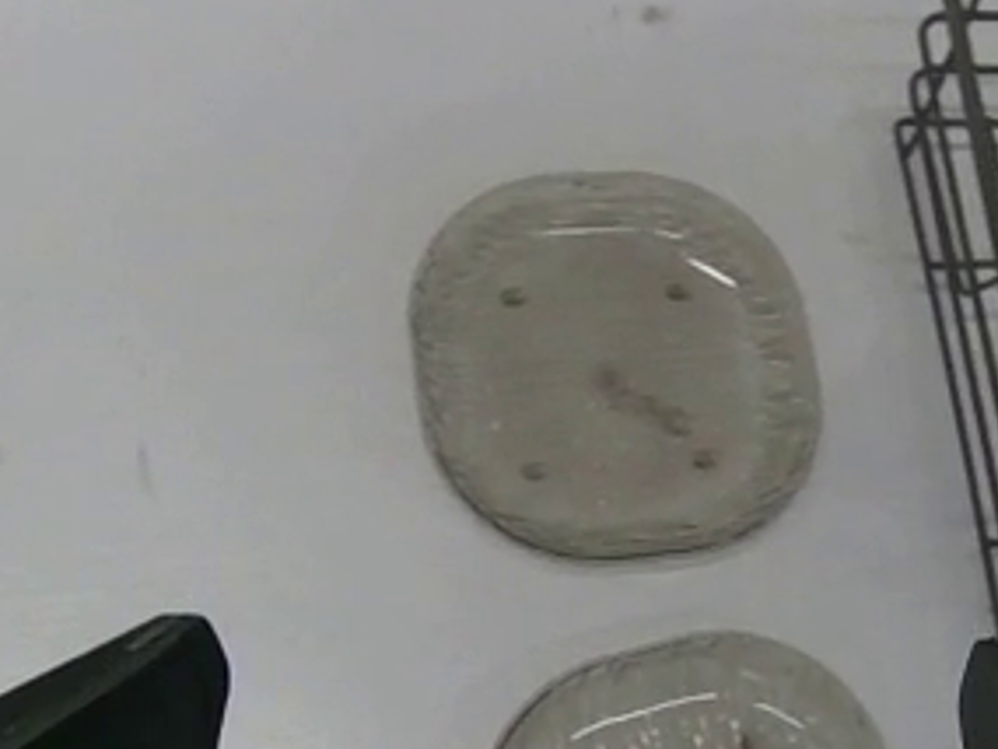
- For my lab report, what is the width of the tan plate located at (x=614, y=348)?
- around 14.7 centimetres
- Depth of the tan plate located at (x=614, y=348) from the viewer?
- around 50.5 centimetres
